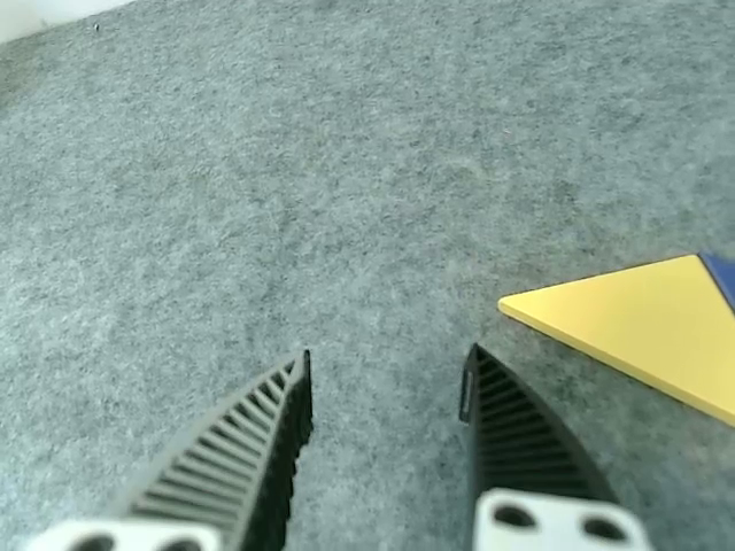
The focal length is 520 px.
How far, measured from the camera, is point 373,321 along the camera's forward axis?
0.20m

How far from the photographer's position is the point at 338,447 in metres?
0.18

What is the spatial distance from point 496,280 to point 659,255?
5.8 cm

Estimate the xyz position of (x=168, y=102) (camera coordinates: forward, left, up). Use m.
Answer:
(0.312, 0.118, 0.104)

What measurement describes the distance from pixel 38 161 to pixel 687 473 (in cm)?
35.7

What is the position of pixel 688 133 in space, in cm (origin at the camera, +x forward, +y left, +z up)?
(21.1, -13.1, 5.8)

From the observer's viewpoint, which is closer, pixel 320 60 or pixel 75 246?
pixel 75 246

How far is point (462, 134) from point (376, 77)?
0.221 ft

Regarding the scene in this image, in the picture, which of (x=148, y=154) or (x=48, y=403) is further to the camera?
(x=148, y=154)

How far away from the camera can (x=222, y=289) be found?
230 mm

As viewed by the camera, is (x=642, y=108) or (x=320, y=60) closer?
(x=642, y=108)

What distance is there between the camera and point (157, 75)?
33.0 cm

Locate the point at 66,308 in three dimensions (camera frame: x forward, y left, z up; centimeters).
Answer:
(24.7, 14.2, -1.5)

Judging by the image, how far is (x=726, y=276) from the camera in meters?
0.17

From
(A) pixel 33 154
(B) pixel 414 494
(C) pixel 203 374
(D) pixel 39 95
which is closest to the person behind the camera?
(B) pixel 414 494

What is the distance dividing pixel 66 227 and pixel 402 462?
0.22 metres

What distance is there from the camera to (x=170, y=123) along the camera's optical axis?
30.1cm

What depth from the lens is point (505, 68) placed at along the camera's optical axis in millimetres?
255

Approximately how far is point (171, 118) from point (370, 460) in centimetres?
23.1

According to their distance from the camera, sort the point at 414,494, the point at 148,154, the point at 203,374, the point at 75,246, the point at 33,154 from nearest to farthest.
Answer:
1. the point at 414,494
2. the point at 203,374
3. the point at 75,246
4. the point at 148,154
5. the point at 33,154

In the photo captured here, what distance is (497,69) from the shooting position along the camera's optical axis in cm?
25.7

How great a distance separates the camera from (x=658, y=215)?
0.644 ft

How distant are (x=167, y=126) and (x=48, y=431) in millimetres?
173
